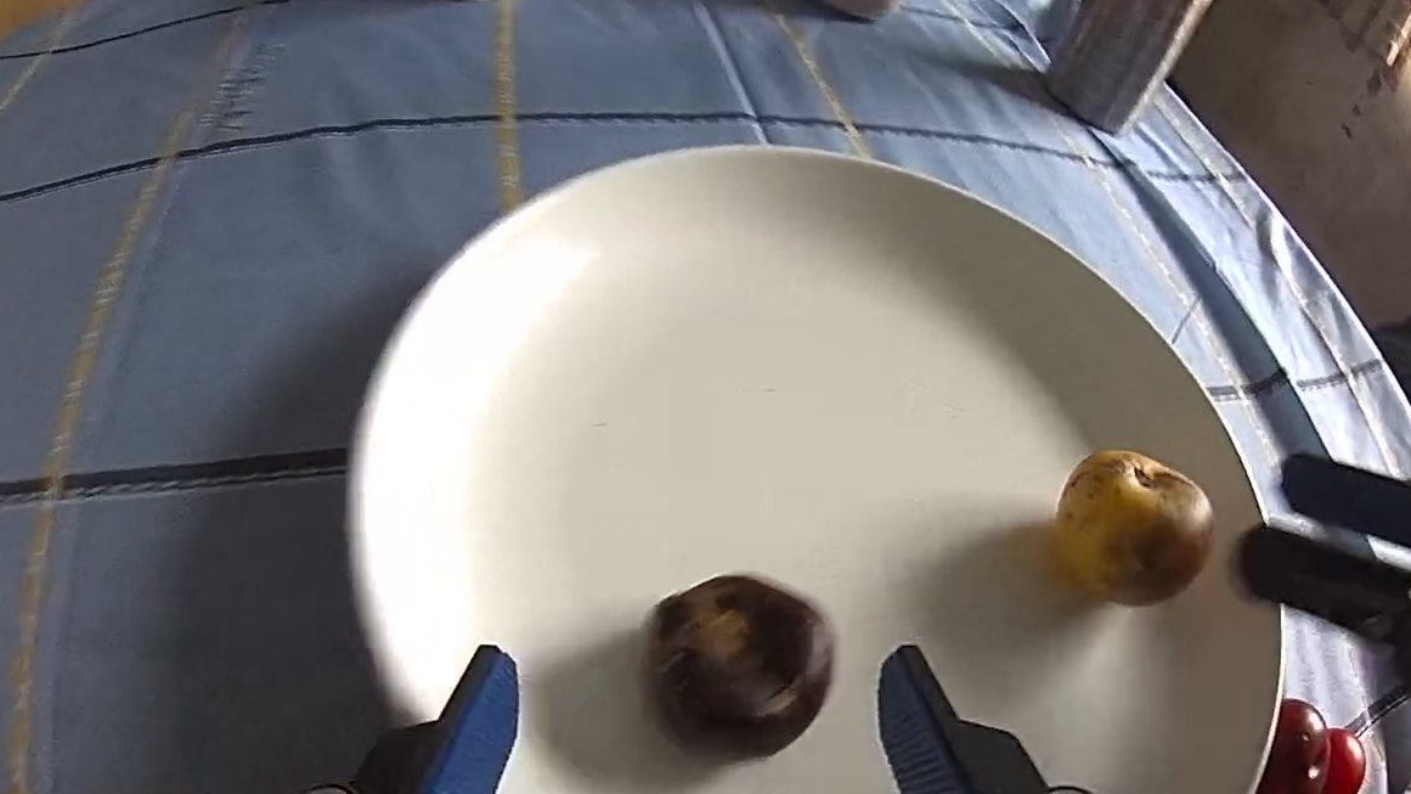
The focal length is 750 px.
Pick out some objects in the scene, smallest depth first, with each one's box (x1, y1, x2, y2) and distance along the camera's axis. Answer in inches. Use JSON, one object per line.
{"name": "dark brown chestnut", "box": [647, 575, 835, 756], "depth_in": 5.7}
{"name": "yellow apple", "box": [1051, 450, 1213, 606], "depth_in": 6.4}

